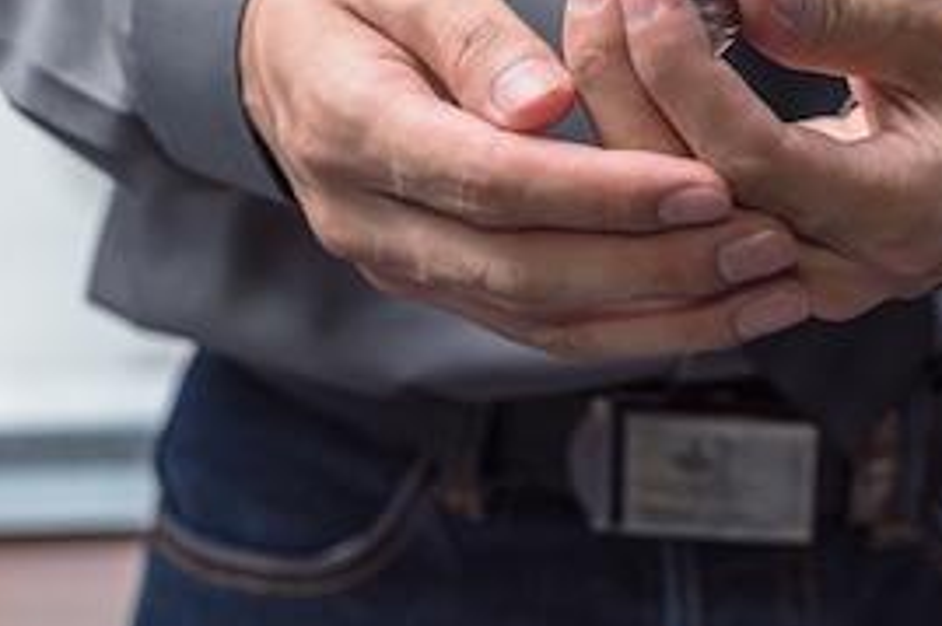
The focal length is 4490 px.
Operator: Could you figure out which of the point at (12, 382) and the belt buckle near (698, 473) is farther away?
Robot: point at (12, 382)
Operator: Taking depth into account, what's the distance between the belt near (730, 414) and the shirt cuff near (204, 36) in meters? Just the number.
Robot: 0.23
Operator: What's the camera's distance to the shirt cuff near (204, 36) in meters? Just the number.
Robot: 1.34
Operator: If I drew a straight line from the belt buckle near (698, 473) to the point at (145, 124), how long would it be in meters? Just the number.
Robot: 0.21
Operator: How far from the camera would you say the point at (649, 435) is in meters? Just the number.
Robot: 1.44
